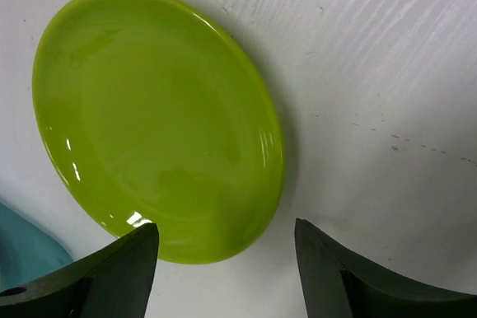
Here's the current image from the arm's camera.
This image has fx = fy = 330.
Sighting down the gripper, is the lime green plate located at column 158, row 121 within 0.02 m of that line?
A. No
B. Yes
A.

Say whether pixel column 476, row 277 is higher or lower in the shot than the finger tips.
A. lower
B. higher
A.

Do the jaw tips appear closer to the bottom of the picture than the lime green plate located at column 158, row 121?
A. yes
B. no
A.

